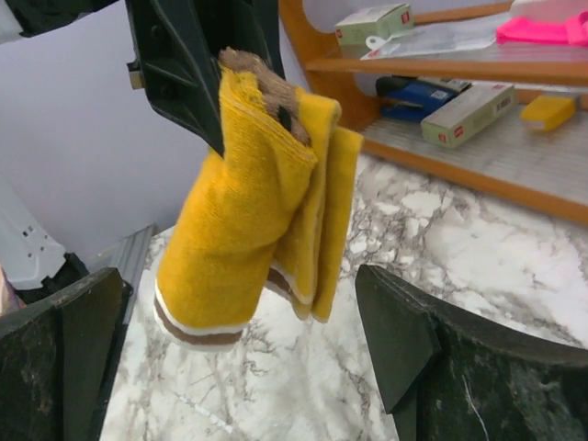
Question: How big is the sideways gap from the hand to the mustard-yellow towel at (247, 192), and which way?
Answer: About 0.003 meters to the right, I think.

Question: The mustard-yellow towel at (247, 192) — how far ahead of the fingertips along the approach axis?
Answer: About 0.031 meters.

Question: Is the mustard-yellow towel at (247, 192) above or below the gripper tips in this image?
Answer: In the image, the mustard-yellow towel at (247, 192) is above the gripper tips.

